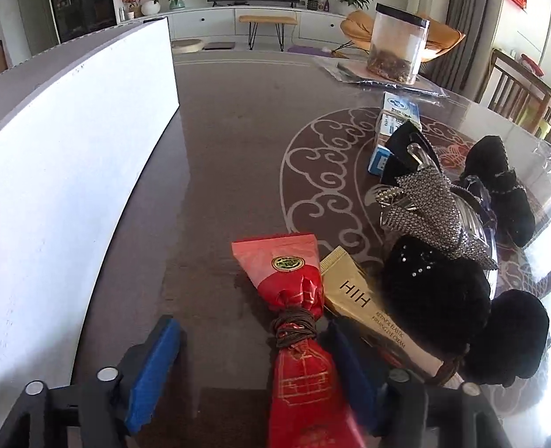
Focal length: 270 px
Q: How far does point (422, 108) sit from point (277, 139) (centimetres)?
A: Just about 24.9 centimetres.
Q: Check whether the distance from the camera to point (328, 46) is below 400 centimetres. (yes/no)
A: Yes.
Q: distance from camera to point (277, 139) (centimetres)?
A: Roughly 22.0 centimetres from the viewpoint.
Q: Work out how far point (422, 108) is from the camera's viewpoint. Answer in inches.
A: The camera is 12.6 inches from point (422, 108).
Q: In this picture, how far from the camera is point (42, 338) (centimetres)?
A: Looks like 7.5 centimetres.
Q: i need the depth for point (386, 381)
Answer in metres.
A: 0.066 metres.
